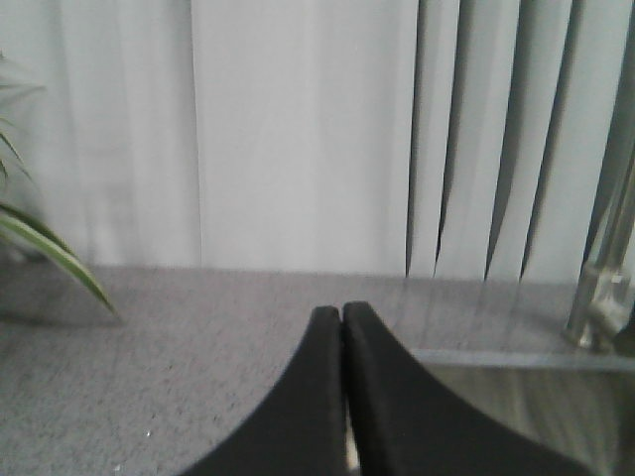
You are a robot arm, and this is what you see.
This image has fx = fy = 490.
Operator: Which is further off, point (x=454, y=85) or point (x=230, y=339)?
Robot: point (x=454, y=85)
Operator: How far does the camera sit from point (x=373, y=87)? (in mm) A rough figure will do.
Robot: 584
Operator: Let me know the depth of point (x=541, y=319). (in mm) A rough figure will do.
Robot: 582
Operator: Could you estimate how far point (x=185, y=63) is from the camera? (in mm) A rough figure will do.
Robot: 571
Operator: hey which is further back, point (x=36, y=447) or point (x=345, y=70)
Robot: point (x=345, y=70)
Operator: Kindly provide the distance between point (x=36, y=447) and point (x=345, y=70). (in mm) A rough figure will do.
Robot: 476
